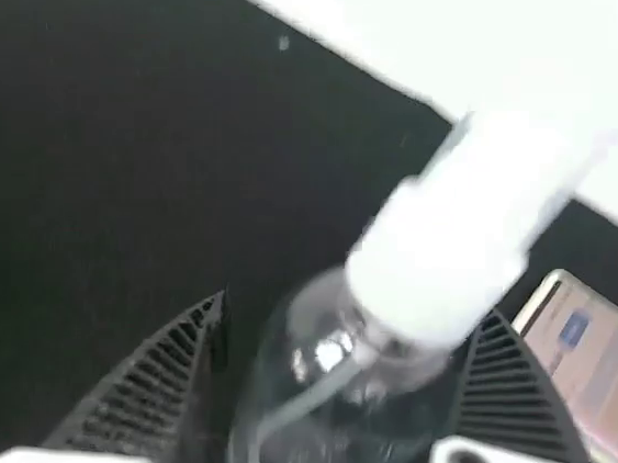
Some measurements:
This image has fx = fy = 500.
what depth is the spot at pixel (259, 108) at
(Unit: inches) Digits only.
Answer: 10.7
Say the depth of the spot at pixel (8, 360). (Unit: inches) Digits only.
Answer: 6.3
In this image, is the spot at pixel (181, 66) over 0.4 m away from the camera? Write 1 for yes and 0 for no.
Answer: 0
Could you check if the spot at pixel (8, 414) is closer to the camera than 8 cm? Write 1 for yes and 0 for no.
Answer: 0
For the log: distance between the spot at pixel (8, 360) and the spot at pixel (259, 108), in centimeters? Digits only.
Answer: 17.2
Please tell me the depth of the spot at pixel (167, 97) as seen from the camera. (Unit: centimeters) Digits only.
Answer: 25.9
